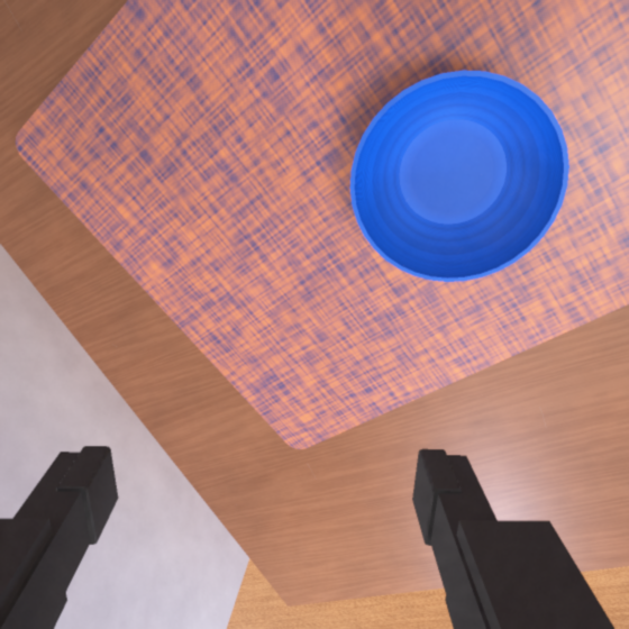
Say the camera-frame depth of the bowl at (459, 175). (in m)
0.357
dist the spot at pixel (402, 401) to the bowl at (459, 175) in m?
0.217
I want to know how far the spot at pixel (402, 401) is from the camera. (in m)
0.471
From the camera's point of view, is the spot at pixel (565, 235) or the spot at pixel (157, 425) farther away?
spot at pixel (157, 425)
